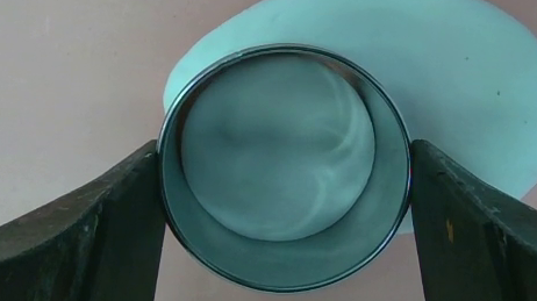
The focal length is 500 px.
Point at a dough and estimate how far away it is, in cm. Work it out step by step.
Location: (276, 129)
Edges: (181, 148), (373, 148)
Apparent size = 373 − 181 = 192 px
True size ≈ 6.0 cm
Depth = focal length × true size ÷ apparent size = 500 × 6.0 ÷ 192 = 15.6 cm
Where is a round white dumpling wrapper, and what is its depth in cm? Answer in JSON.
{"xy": [458, 62], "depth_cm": 15.6}
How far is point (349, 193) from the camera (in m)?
0.159
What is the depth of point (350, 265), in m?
0.145
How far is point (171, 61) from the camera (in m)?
0.165
